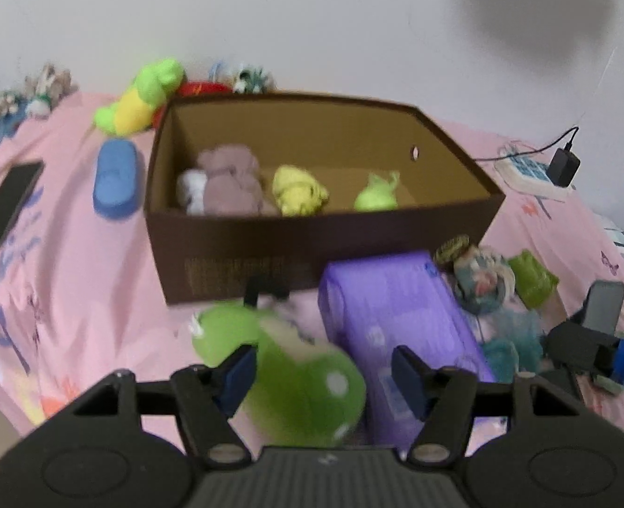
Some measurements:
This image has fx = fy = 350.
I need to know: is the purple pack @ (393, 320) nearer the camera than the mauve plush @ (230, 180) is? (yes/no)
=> yes
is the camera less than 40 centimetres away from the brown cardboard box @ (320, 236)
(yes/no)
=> yes
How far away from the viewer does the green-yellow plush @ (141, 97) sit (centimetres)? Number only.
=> 43.5
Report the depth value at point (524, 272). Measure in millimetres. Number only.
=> 347
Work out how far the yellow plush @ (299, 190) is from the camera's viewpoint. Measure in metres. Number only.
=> 0.351
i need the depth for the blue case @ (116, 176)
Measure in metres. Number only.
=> 0.360
